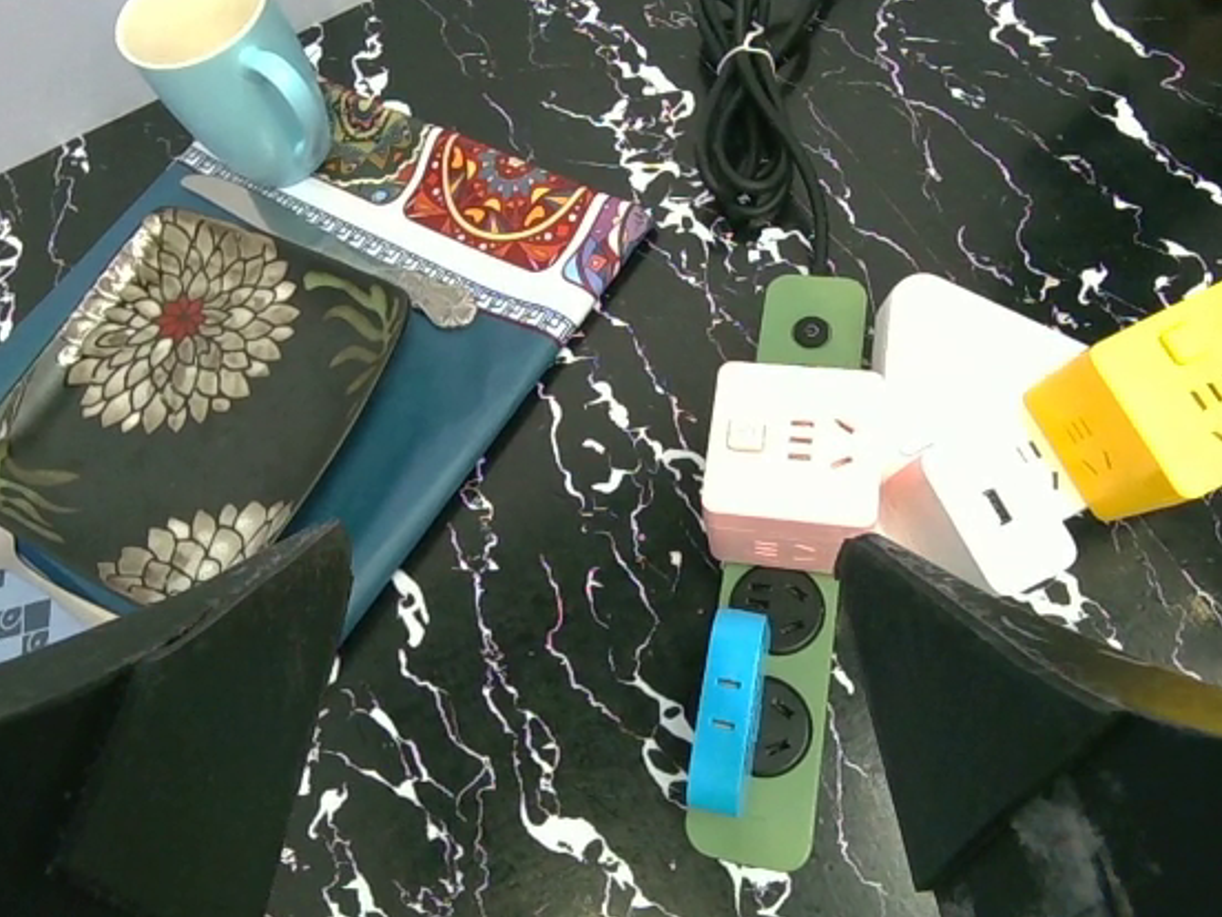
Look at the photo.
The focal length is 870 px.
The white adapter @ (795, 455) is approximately six centimetres in width.
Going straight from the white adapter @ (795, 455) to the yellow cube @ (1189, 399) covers thirteen centimetres.
